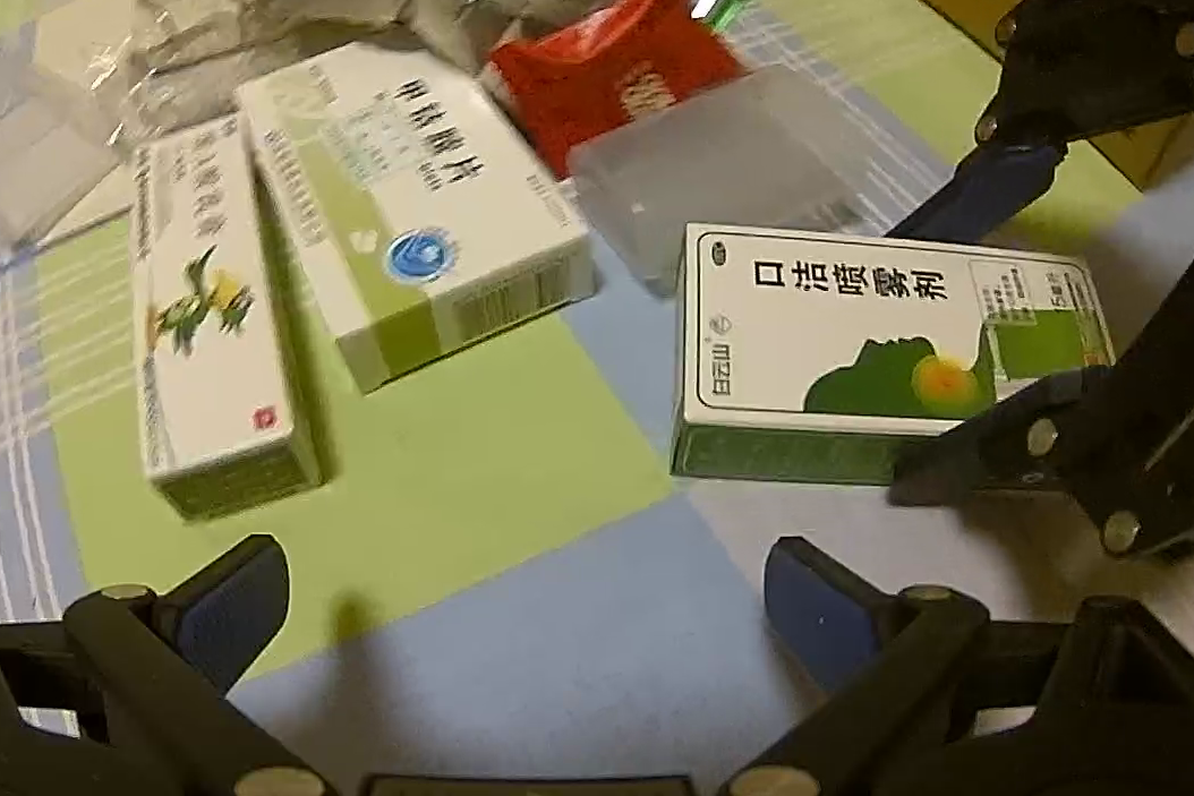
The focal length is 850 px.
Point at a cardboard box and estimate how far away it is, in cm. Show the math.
Pixel: (428, 227)
Edge pixels: (290, 244), (524, 142)
Apparent span = √((524 − 290)² + (244 − 142)²) = 255 px
True span ≈ 7.2 cm
Depth = focal length × true span / apparent span = 850 × 7.2 / 255 = 24.0 cm
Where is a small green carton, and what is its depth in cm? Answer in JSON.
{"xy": [825, 354], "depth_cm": 18.5}
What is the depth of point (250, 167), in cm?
24.6
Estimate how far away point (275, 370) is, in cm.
19.7
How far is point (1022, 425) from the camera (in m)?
0.15
